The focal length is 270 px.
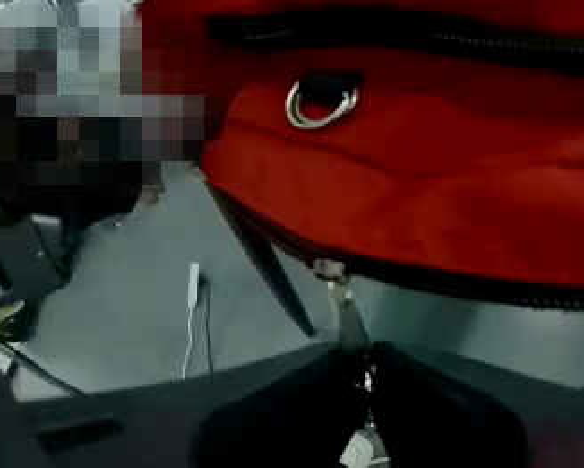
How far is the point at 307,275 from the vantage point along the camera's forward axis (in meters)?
1.000

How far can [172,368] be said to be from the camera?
102.4cm

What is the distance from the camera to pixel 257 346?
0.924 meters

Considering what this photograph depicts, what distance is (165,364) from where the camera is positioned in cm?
104.4

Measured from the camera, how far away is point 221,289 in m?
1.106

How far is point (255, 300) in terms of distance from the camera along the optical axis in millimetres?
1018

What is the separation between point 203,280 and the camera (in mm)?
1165
